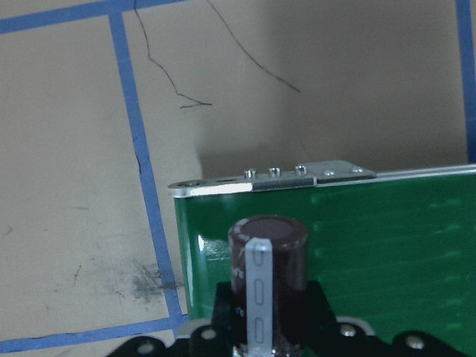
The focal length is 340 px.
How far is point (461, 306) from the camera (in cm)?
20.0
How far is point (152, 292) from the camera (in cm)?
27.1
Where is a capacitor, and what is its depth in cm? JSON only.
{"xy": [268, 245], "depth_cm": 12.6}
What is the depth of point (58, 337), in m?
0.28
